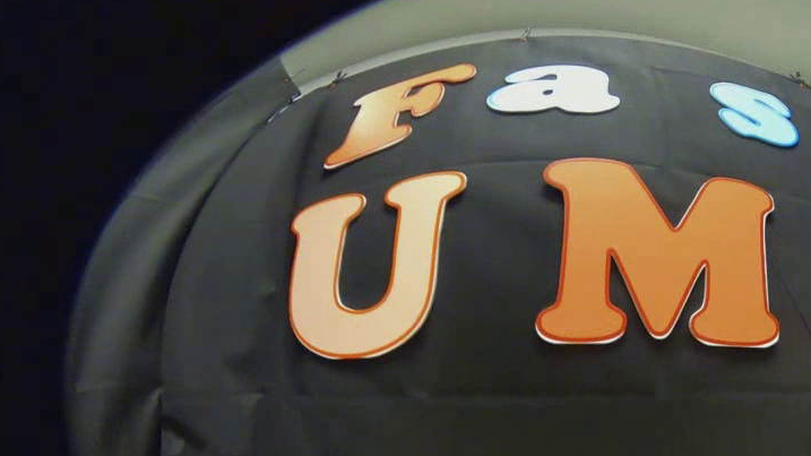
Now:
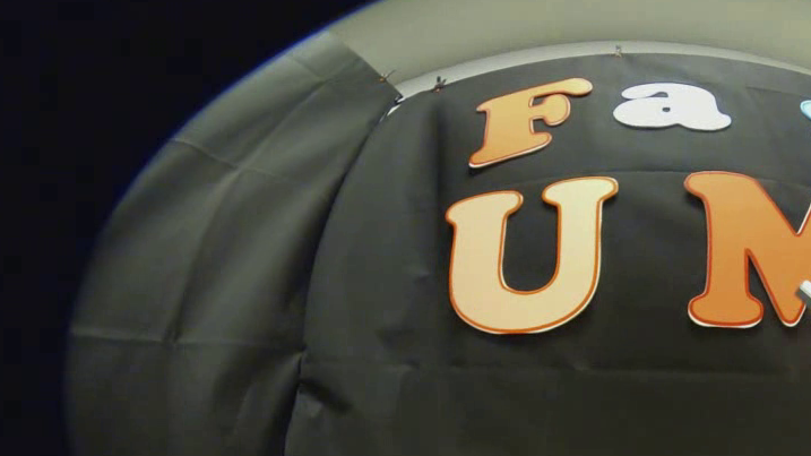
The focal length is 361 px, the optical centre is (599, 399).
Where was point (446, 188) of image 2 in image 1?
[301, 194]
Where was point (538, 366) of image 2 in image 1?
[379, 394]
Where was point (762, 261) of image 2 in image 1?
[629, 263]
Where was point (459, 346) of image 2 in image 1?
[304, 374]
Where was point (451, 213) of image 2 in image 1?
[297, 222]
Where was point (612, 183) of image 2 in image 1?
[460, 178]
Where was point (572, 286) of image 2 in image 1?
[407, 302]
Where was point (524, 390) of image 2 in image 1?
[364, 422]
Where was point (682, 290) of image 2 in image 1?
[532, 301]
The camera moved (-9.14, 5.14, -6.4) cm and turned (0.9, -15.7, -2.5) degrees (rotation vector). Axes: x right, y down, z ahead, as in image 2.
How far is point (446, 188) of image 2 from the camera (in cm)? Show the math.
In image 1: (301, 194)
Lens distortion: too large to triangulate
Depth by eye ≈ 59.8 cm
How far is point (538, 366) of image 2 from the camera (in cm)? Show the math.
In image 1: (379, 394)
Lens distortion: too large to triangulate
Depth by eye ≈ 59.8 cm
